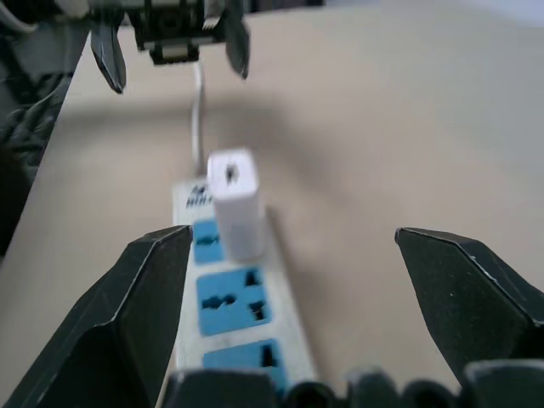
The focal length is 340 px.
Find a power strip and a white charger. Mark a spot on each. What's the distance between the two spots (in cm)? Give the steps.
Power strip: at (239, 319), depth ≈ 16.3 cm
White charger: at (233, 178), depth ≈ 16.7 cm
Offset across the image ≈ 6.9 cm
Depth offset = 16.7 - 16.3 = 0.4 cm
Distance = √(offset across the image² + depth offset²) = √(6.9² + 0.4²) = 6.9 cm
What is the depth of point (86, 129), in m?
0.343
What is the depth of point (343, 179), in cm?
27.1
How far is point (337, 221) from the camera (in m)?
0.236
